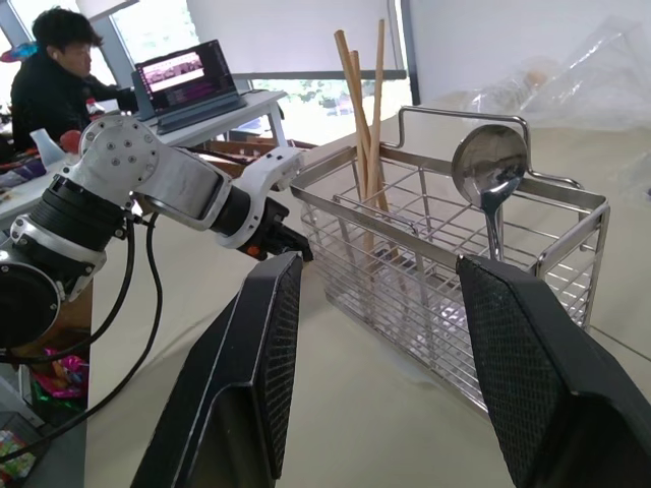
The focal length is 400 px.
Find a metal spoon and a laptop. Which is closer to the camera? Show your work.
Metal spoon: pixel (489, 162), depth ~ 23.8 cm
Laptop: pixel (188, 85), depth ~ 145.8 cm
Depths: 23.8 < 145.8
Closer: metal spoon
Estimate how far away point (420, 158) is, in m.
0.303
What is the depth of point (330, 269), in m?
0.363
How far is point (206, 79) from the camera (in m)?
1.463
